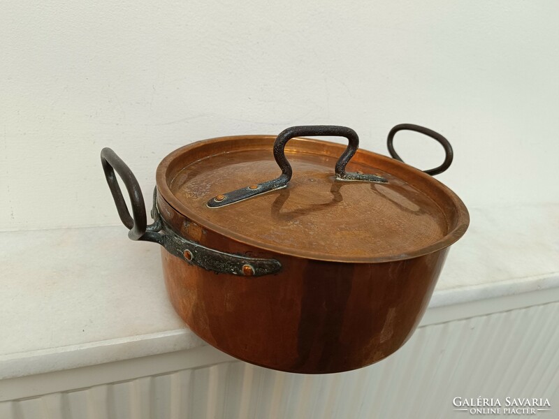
[request] closer one? the pot body / the copper lid
[reply] The pot body
[request] Which is closer: the metal handle loop at pixel 288,167, the copper pot at pixel 297,244?
[reply] The copper pot
[request] Any idea how wide the copper pot at pixel 297,244 is?
[reply] 24.0 cm
